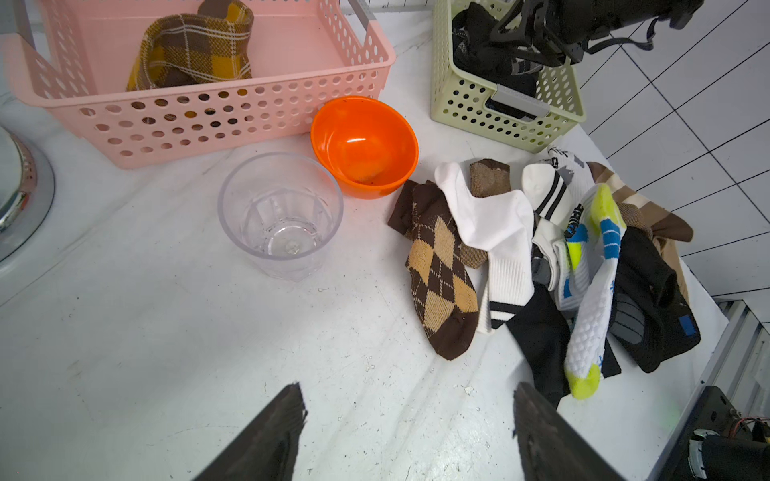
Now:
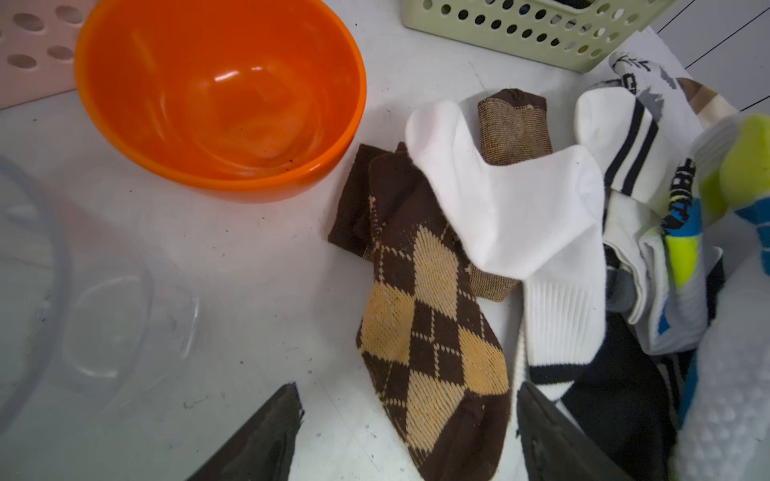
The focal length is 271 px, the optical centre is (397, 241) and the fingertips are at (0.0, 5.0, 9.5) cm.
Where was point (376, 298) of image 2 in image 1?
[416, 245]
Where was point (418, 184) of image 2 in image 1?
[438, 198]
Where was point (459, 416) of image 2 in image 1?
[451, 320]
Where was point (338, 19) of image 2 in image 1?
[404, 120]
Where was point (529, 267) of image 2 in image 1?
[490, 245]
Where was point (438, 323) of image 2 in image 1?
[443, 269]
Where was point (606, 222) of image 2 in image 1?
[535, 232]
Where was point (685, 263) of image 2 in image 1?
[575, 256]
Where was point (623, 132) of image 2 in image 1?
[548, 187]
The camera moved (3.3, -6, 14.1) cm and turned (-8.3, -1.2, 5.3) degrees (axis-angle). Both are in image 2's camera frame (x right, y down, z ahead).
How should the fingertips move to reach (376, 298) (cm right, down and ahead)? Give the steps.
Match in image 1: (416, 245)
Lens distortion: small
Without the rotation = (416, 245) rotated by (8.3, 1.2, -5.3) degrees = (420, 204)
Parallax in y = 204 − 298 = -94 px
Pixels from centre = 204 − 241 = -37 px
Depth = (focal length × move down − pixels from centre × move ahead) ÷ parallax = (271 × (-6) − (-37) × 14.1) ÷ (-94) = (-1626 − (-521.7)) ÷ (-94) = -1104.3 ÷ (-94) = 11.7 cm
Right of the camera ≈ -0.9 cm
Down from the camera ≈ 2.3 cm
From the fingertips = (right, down, depth) − fingertips = (-0.9, 2.3, 11.7) − (0.0, 5.0, 9.5) = (-0.9, -2.7, 2.2) cm
Between the fingers? no
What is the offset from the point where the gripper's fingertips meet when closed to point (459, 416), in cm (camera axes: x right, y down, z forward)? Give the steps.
Match in image 1: (451, 320)
Lens distortion: small
Without the rotation = (451, 320) rotated by (8.3, 1.2, -5.3) degrees = (460, 274)
Parallax in y = 274 − 416 = -142 px
Pixels from centre = 274 − 241 = 33 px
Depth = (focal length × move down − pixels from centre × move ahead) ÷ parallax = (271 × (-6) − 33 × 14.1) ÷ (-142) = (-1626 − 465.3) ÷ (-142) = -2091.3 ÷ (-142) = 14.7 cm
Right of the camera ≈ 3.4 cm
Down from the camera ≈ 8.9 cm
From the fingertips = (right, down, depth) − fingertips = (3.4, 8.9, 14.7) − (0.0, 5.0, 9.5) = (3.4, 3.9, 5.2) cm
Between the fingers? no
